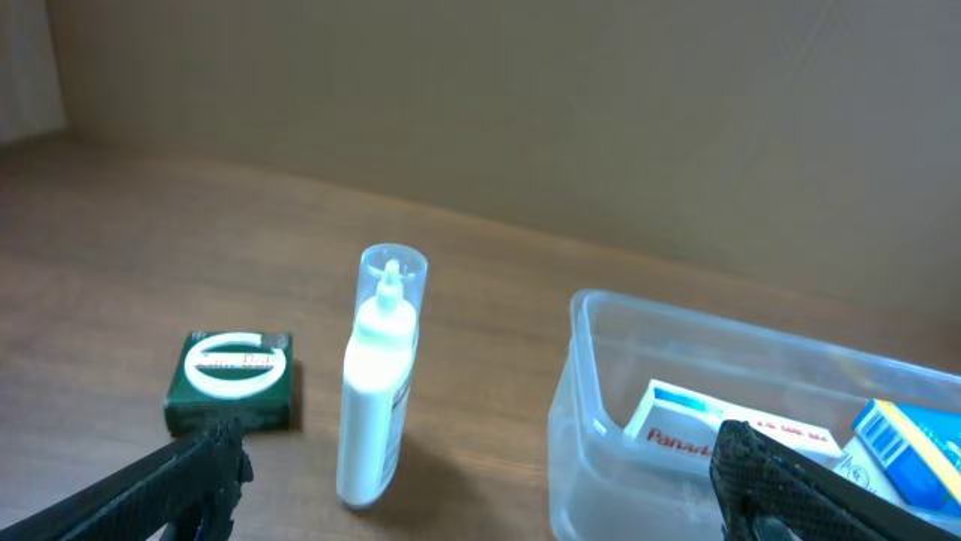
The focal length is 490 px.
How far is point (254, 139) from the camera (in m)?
0.584
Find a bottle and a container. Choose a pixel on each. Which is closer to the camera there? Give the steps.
Bottle: at (382, 346), depth ≈ 21.2 cm
Container: at (792, 376), depth ≈ 31.9 cm
Comparison: 21.2 < 31.9
Answer: bottle
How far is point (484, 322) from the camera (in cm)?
42.5
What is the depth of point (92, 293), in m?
0.354
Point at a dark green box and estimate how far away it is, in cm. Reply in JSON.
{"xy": [231, 382], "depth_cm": 27.7}
